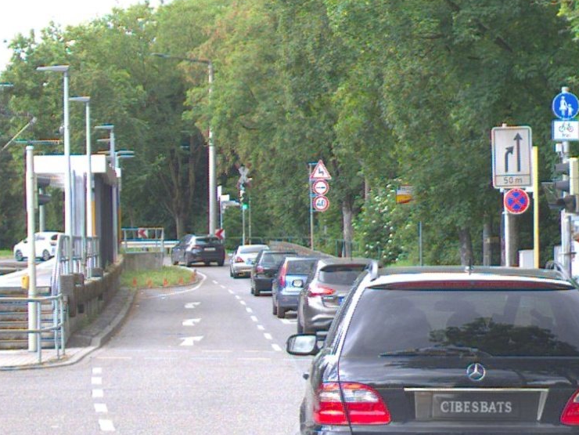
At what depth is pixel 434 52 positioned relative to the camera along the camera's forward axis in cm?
5999

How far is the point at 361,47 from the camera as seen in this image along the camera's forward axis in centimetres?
6735

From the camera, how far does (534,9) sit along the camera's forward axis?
59.2m

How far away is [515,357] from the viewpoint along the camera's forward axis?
13.0 m

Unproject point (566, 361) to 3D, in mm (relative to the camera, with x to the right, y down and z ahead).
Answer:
(1372, 706, 13208)

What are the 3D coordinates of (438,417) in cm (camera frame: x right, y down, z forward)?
(72, 96, 1298)

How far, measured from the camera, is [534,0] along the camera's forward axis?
195 feet

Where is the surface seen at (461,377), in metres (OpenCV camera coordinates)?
(0.83, 0.77, 13.00)

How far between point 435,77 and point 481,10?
4.59 metres

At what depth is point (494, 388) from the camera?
1293 cm

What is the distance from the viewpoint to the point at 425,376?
13126mm

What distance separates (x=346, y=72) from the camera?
68167mm

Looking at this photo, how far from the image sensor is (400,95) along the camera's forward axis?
7018 centimetres
